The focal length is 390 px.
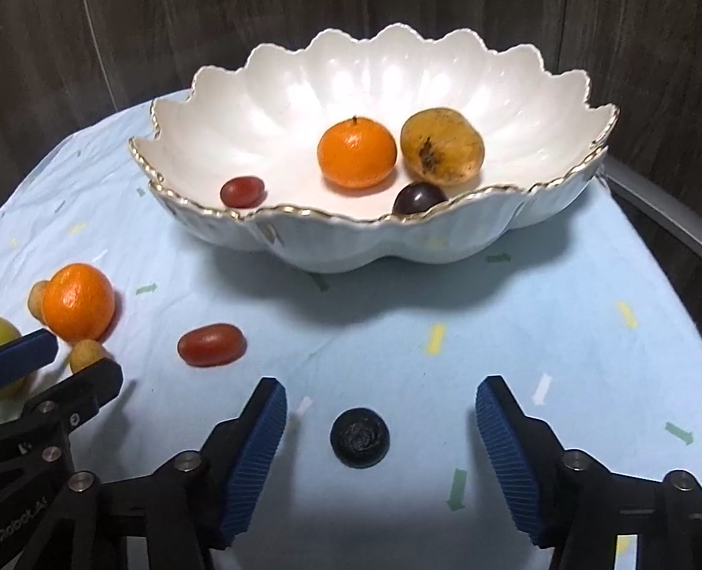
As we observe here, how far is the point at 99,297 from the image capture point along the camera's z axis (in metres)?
0.173

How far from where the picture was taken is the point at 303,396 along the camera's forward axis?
0.150 meters

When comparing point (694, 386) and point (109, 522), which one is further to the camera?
point (694, 386)

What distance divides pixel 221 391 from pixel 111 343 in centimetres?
7.7

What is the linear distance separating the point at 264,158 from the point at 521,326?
0.674 ft

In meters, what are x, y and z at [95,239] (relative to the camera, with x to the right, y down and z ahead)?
(-0.188, -0.032, 0.240)

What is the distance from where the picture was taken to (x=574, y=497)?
0.060m

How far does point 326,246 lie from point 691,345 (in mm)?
173

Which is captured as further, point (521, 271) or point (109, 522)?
point (521, 271)

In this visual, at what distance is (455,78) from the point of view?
281mm

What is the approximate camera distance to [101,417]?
0.148m

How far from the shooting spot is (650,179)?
29.9 cm

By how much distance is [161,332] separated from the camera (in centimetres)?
18.0

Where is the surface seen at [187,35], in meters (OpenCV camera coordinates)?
(-0.247, -0.362, 0.450)

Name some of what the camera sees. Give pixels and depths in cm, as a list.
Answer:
- pale blue tablecloth (533, 314): 16.1 cm
- mandarin (356, 153): 20.6 cm
- scalloped white bowl (311, 238): 12.8 cm
- yellow-brown fruit (441, 146): 19.3 cm

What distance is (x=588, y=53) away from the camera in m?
0.289

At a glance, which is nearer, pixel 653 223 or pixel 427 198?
pixel 427 198
